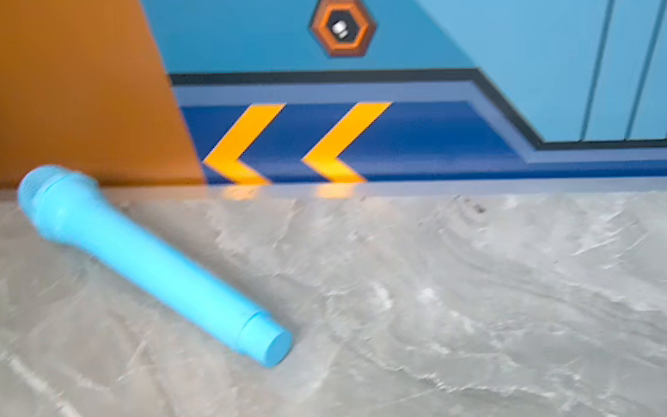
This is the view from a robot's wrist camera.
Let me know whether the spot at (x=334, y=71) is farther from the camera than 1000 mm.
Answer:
No.
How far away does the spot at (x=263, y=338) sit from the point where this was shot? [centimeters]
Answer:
Depth: 35.8 cm.
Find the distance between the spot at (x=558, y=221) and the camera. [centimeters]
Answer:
The depth is 43.0 cm.
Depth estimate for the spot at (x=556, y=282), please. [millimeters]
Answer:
About 387 mm.
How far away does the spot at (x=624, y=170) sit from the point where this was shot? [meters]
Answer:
About 0.479 m from the camera.
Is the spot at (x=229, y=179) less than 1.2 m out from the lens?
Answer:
Yes.
